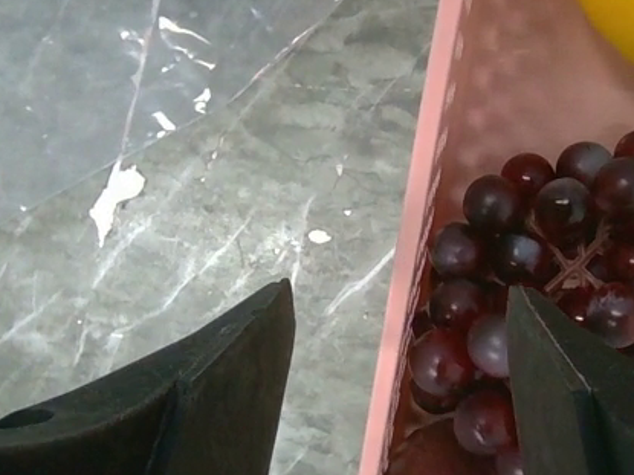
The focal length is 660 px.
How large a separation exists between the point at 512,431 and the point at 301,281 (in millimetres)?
107

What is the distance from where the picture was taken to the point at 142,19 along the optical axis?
0.260 m

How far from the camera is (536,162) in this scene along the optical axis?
0.228 metres

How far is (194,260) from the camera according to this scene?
0.281m

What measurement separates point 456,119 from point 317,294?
0.090 meters

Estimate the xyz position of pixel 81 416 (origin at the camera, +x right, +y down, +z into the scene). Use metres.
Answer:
(-0.026, 0.020, 0.079)

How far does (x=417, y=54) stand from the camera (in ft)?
0.798

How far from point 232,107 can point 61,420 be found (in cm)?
19.8

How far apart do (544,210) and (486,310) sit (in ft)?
0.135

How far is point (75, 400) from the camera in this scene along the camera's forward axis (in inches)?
3.53

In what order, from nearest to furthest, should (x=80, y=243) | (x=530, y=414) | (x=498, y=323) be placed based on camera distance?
1. (x=530, y=414)
2. (x=498, y=323)
3. (x=80, y=243)

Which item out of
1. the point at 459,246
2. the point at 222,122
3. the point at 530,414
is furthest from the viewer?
the point at 222,122

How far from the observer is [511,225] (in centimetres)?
22.0

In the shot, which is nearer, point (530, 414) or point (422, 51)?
point (530, 414)

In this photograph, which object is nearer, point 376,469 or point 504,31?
point 376,469

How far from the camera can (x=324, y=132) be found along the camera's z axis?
10.14 inches

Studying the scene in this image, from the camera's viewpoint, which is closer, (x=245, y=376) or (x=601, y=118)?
(x=245, y=376)

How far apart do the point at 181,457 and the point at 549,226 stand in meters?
0.166

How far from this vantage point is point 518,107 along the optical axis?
238 millimetres

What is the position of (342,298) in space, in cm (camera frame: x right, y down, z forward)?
(1.1, 2.5, 27.4)

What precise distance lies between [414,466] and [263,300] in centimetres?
13.2

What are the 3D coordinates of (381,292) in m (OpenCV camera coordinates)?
(0.027, 0.022, 0.271)

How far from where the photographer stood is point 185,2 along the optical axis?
10.04 inches
